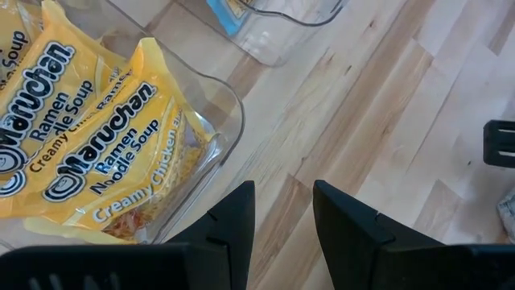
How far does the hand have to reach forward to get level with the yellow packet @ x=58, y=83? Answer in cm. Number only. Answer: 9.2
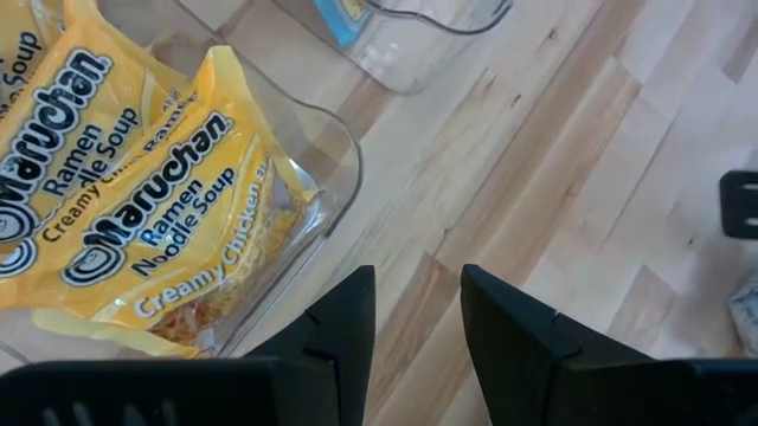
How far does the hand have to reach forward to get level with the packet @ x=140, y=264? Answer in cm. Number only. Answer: 5.2
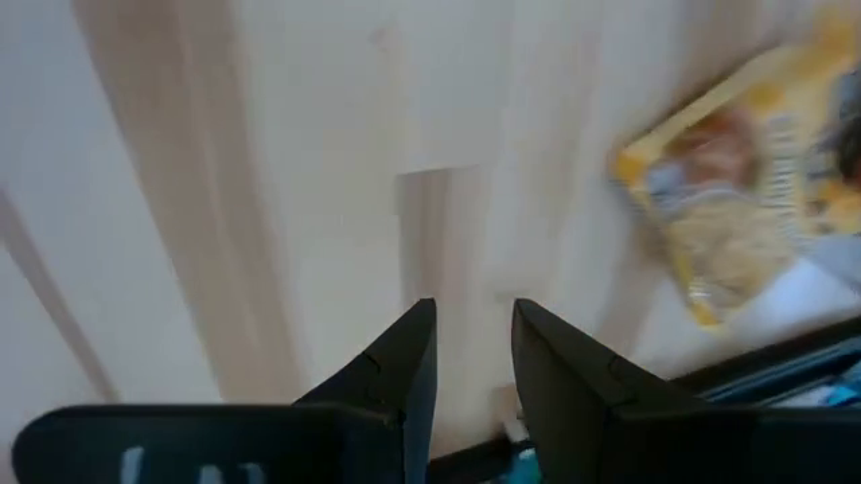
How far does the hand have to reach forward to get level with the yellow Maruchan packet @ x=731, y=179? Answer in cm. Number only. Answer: 9.2
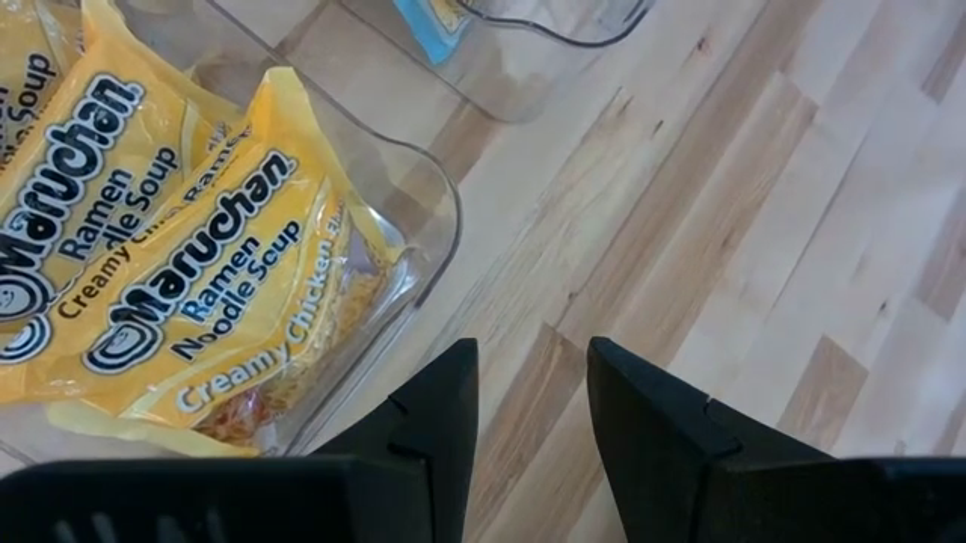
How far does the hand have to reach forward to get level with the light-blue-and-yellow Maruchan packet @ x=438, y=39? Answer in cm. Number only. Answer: 22.1
